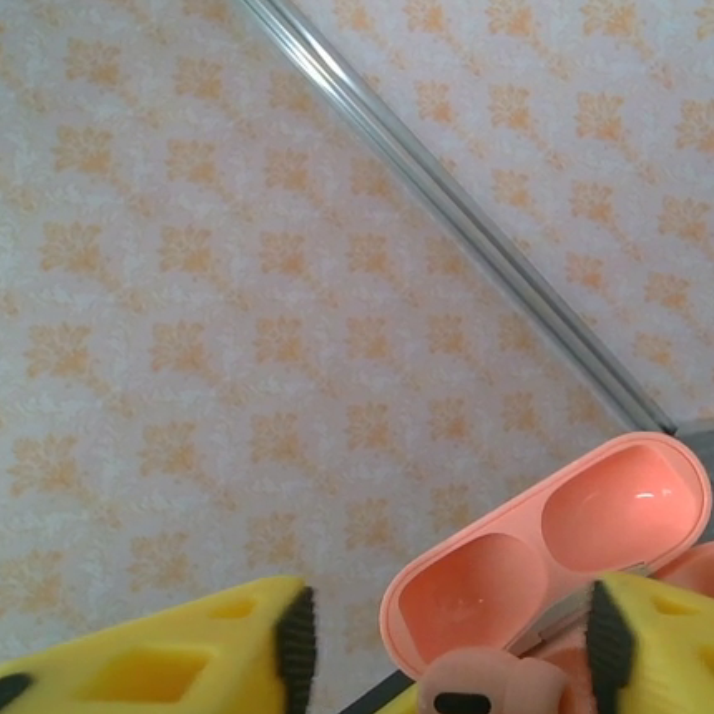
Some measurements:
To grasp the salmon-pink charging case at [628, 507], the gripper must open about 2.0 cm.
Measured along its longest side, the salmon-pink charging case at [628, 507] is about 6.1 cm.
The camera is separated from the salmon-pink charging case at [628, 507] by 10.9 cm.
